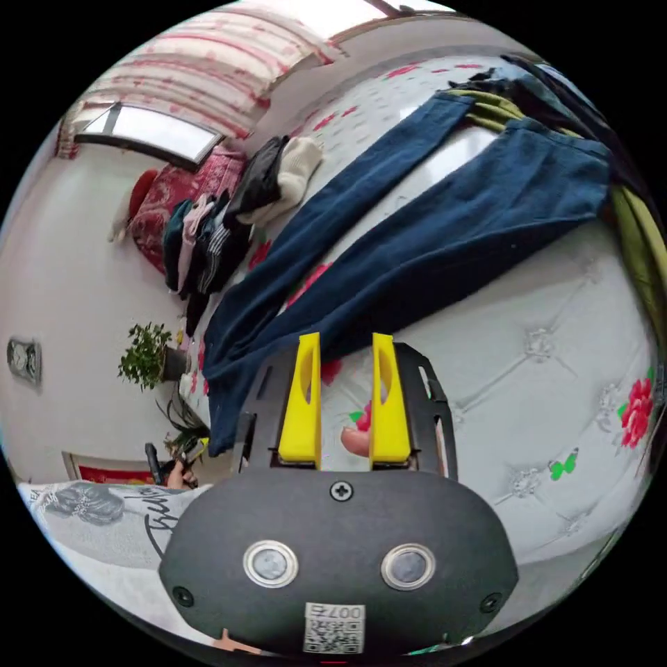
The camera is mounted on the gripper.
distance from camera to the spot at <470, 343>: 15.0 cm
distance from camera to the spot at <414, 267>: 17.9 cm
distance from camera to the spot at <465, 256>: 15.3 cm
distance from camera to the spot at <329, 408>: 24.4 cm
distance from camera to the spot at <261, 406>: 7.5 cm
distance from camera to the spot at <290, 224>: 36.2 cm
